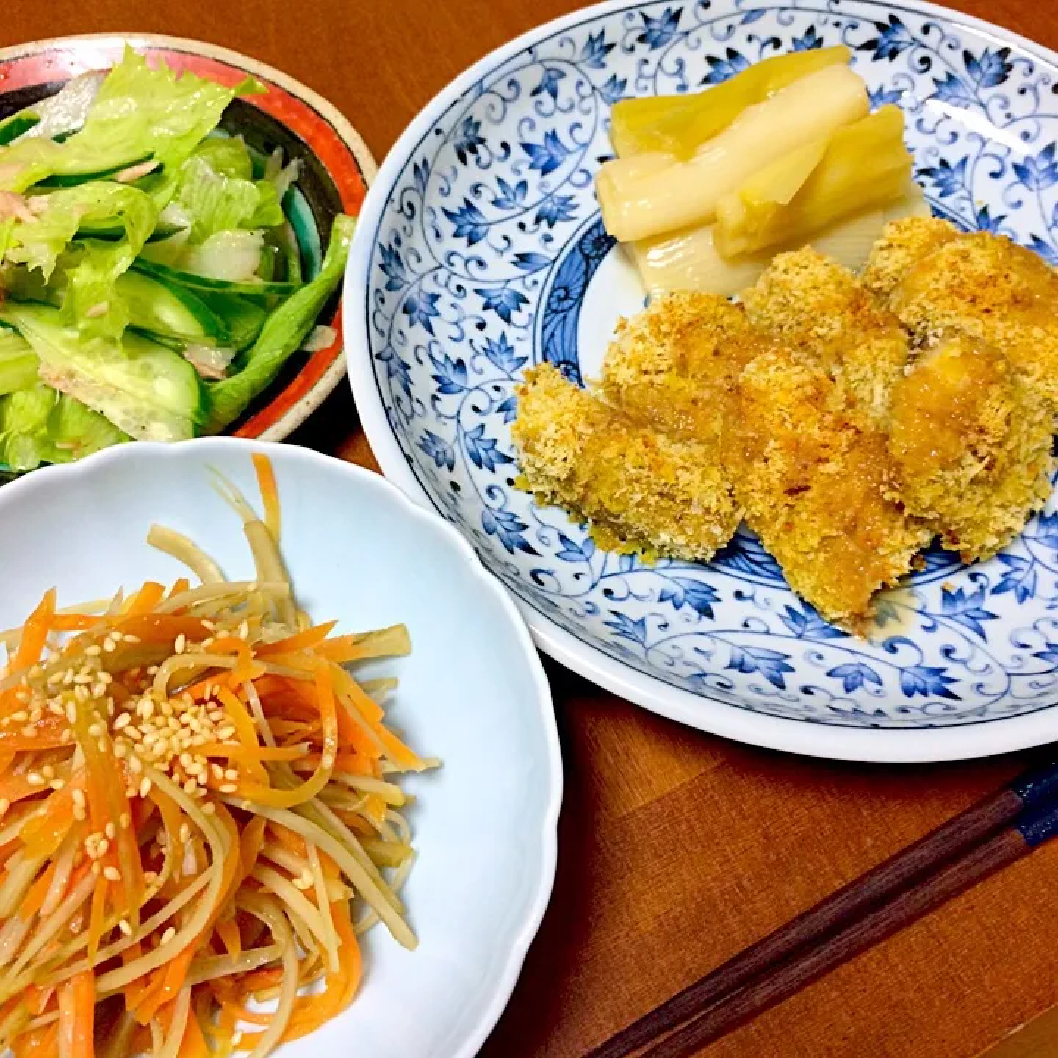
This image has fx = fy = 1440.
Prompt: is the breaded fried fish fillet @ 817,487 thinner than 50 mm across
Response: Yes.

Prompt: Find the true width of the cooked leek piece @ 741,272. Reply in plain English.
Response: Something like 18 mm.

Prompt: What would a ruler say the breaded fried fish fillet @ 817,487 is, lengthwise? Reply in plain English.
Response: Roughly 63 mm.

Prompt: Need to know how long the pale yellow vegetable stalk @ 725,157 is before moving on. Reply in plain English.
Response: About 73 mm.

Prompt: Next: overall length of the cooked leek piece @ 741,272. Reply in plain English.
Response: 74 mm.

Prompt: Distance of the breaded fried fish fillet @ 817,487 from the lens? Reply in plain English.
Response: 323 mm or so.

